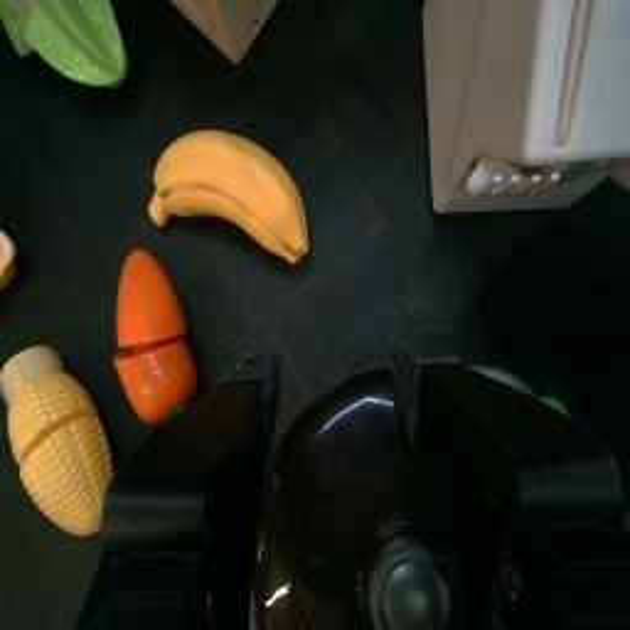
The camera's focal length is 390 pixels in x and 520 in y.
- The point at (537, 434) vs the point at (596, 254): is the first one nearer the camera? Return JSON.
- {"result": true}
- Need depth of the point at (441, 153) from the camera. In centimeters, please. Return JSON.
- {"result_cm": 19.1}
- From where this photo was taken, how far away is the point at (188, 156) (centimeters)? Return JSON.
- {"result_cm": 19.5}
